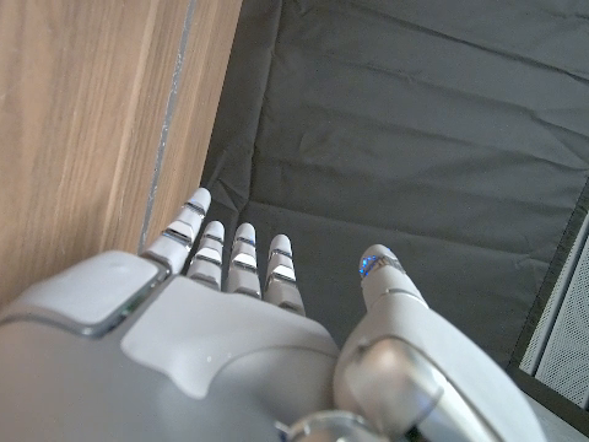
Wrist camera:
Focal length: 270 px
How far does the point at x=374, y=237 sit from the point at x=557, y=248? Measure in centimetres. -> About 45.4 cm.
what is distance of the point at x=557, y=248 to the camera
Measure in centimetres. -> About 72.5 cm.
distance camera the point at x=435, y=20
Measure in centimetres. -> About 59.2 cm.
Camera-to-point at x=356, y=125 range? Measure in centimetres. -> About 59.2 cm.
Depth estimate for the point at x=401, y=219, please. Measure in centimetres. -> About 64.1 cm.
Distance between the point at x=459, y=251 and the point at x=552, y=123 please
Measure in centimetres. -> About 31.6 cm.
